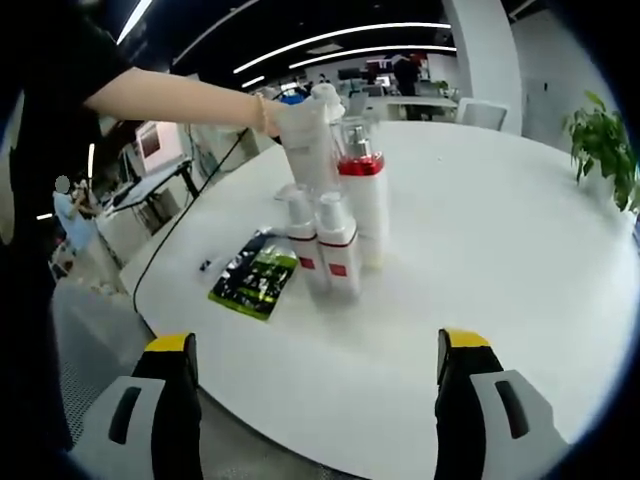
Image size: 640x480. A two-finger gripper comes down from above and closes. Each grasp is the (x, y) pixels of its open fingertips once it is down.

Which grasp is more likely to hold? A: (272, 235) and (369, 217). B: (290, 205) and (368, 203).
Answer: A

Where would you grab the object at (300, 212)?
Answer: [[279, 221], [365, 221]]

